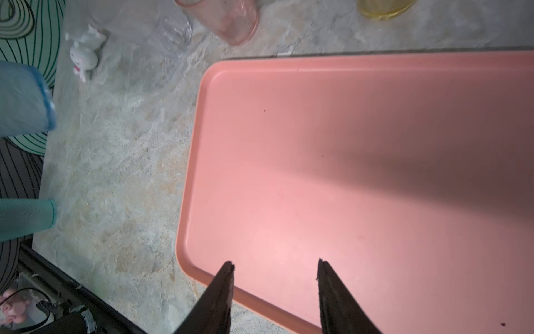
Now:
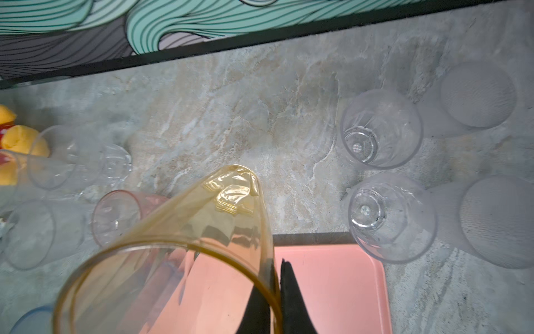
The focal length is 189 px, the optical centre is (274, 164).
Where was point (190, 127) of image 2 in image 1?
out of view
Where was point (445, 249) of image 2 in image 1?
out of view
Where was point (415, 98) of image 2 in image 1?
out of view
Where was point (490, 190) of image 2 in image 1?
out of view
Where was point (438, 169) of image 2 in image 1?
out of view
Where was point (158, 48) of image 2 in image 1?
out of view
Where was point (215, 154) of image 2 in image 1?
out of view
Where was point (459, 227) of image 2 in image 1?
out of view
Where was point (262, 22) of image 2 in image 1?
out of view
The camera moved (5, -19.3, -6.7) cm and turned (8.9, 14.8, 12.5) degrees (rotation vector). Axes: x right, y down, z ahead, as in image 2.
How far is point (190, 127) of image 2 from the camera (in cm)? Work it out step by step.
In image 1: out of view, so can't triangulate
Estimated depth ~ 33.3 cm
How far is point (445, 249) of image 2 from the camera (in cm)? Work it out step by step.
In image 1: out of view, so can't triangulate
Estimated depth ~ 25.7 cm
